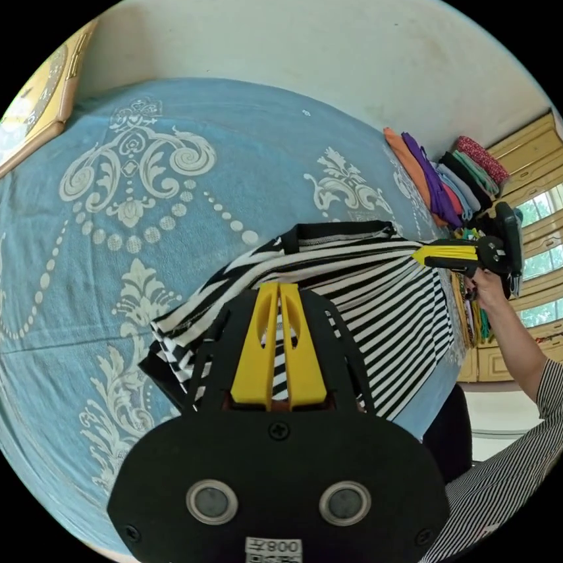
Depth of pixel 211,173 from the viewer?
40.2 centimetres.

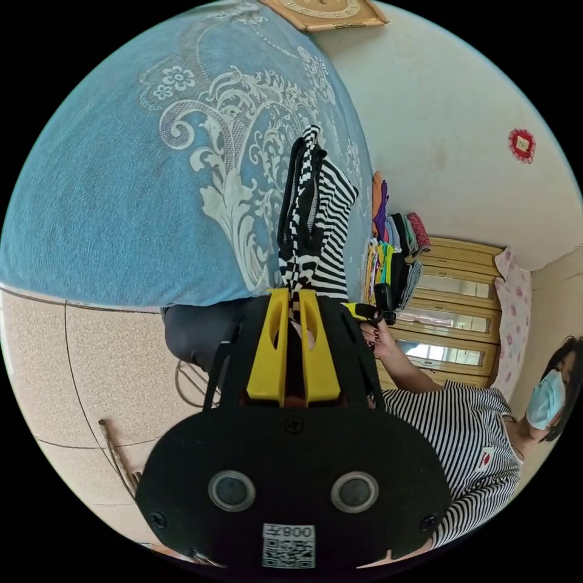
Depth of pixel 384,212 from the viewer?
180.9 centimetres.

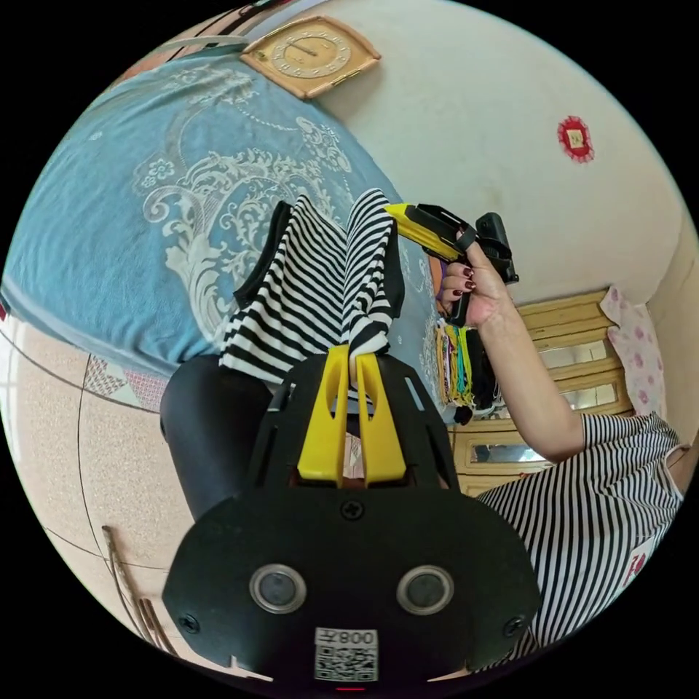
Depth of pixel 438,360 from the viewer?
156.8 centimetres.

